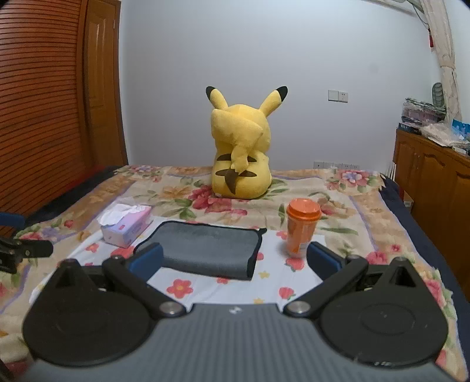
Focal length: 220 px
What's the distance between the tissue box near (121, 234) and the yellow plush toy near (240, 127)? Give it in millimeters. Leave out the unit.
510
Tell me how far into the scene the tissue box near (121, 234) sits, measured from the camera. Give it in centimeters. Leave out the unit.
51.3
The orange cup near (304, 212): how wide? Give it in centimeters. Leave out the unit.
6.5
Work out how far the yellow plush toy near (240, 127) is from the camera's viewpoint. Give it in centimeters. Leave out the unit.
73.0
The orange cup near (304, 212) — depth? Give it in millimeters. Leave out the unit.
454
